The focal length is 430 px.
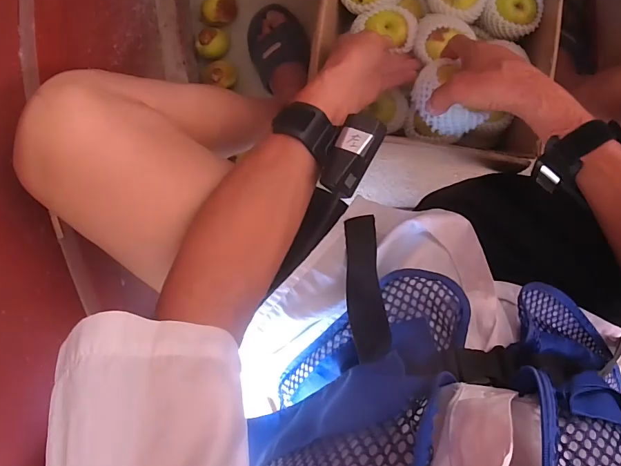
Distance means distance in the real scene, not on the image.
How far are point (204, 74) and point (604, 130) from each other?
62.7cm

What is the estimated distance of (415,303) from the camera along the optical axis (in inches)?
13.11

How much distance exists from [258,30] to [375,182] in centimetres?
34.0

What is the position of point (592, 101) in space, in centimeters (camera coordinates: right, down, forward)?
(32.1, -17.7, 41.0)

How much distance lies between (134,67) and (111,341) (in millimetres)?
505

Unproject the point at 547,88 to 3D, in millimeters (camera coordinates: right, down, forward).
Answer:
(177, -124, 283)

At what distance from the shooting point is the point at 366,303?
34.0 cm

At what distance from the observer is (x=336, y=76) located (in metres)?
0.37

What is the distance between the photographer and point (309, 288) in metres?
0.39

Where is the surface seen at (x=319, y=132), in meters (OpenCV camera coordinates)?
(0.005, -0.086, 0.359)

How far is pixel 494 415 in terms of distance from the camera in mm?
163

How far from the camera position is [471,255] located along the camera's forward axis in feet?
1.18

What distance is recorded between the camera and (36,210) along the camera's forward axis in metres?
0.37

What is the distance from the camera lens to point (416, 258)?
38.6cm

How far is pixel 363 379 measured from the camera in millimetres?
252

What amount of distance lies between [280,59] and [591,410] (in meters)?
0.65
